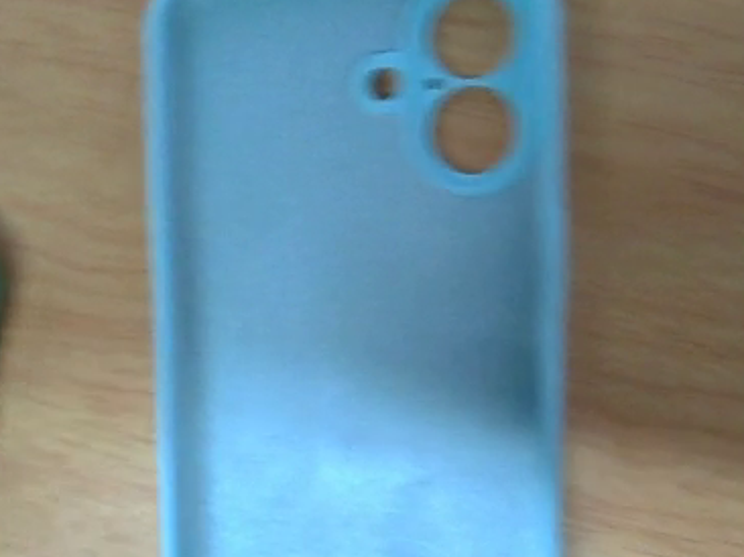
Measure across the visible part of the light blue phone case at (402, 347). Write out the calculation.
Real span: about 8.0 cm
Endpoints: (157, 353), (561, 344)
Span in the image = sqrt((561 - 157)^2 + (353 - 344)^2) = 404 px
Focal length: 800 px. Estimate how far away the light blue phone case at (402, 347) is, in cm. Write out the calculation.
Depth = focal length * real span / span in the image = 800 * 8.0 / 404 = 15.8 cm
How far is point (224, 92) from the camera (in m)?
0.155
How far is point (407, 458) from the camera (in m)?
0.157
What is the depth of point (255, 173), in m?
0.155
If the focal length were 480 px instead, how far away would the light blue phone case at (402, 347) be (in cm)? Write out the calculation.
Depth = focal length * real span / span in the image = 480 * 8.0 / 404 = 9.5 cm
